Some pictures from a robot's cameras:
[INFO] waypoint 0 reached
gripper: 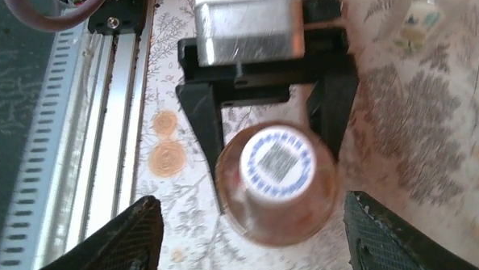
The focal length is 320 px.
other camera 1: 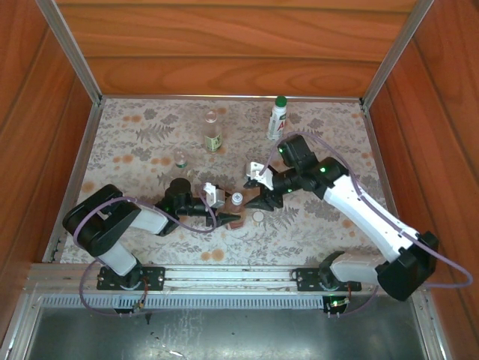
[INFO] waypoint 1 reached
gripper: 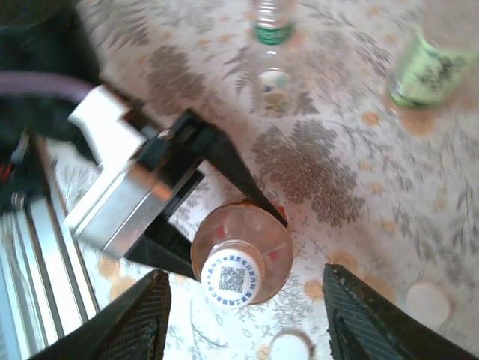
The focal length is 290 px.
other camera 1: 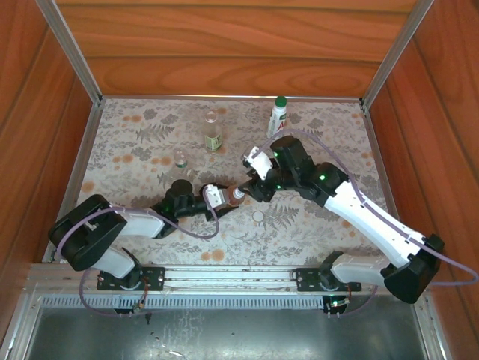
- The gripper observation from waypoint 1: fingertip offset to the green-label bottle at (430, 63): 0.176 meters to the right, 0.049 meters up, 0.222 meters forward
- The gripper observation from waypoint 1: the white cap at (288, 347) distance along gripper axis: 0.111 meters
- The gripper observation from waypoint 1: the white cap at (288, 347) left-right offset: 0.045 meters to the right
